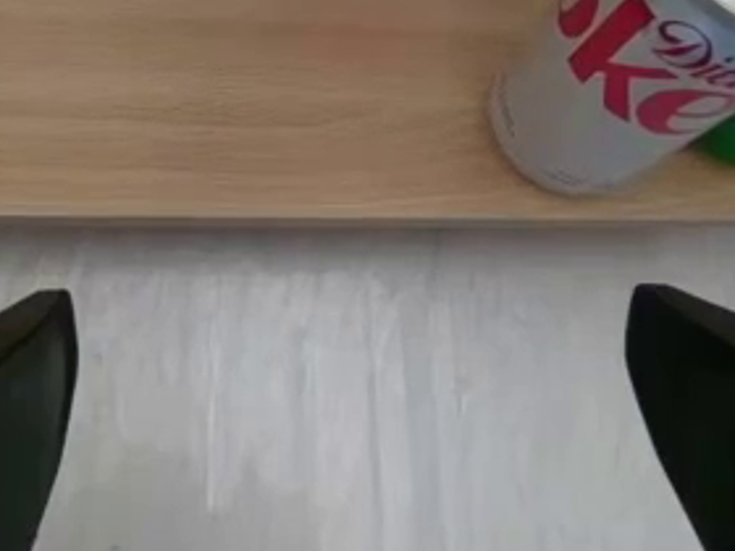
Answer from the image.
Seen from the camera, the shelf located at x=148, y=17 lies at a depth of 31 centimetres.
Relative to the camera, pixel x=518, y=45 sits at a depth of 34 centimetres.
Looking through the camera, pixel x=686, y=533 is about 36 centimetres away.
Measured from the camera, pixel x=190, y=379 is 33 centimetres away.
The vector from pixel x=518, y=45 to the shelf located at x=148, y=17 has a length of 15 centimetres.
